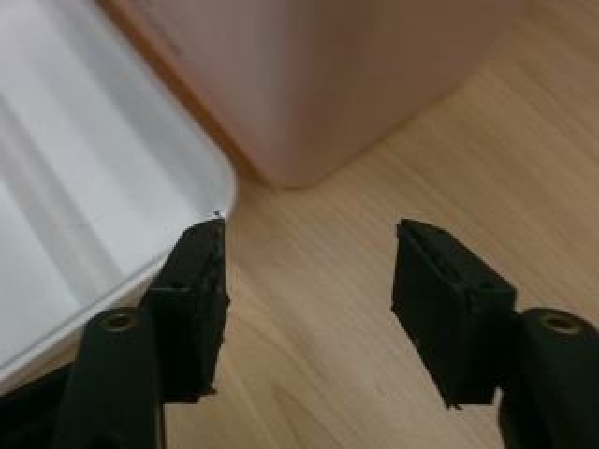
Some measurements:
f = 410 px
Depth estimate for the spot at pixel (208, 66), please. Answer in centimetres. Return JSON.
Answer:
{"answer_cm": 16.2}
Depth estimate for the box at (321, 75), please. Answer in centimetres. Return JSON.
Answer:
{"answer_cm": 12.8}
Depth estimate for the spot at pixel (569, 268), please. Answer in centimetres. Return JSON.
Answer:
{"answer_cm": 19.8}
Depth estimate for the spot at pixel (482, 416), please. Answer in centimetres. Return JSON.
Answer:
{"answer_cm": 17.0}
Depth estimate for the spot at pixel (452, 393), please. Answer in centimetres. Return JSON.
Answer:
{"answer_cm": 7.7}
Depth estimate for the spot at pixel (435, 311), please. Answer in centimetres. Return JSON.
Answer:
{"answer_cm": 8.2}
